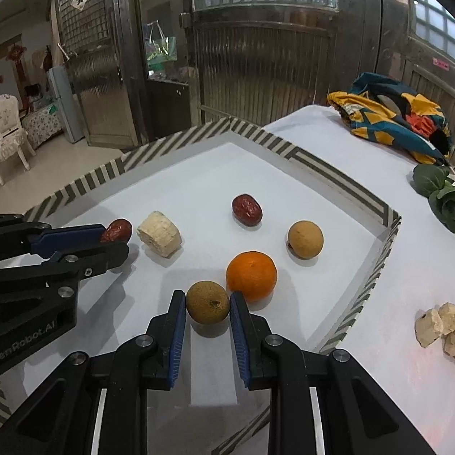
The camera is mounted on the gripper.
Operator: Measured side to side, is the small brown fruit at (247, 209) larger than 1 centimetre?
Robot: yes
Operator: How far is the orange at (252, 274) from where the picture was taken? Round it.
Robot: 12 centimetres
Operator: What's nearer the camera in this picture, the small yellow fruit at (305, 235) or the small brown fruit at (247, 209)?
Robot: the small yellow fruit
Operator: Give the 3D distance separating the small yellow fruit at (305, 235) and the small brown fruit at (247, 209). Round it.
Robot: 5 centimetres
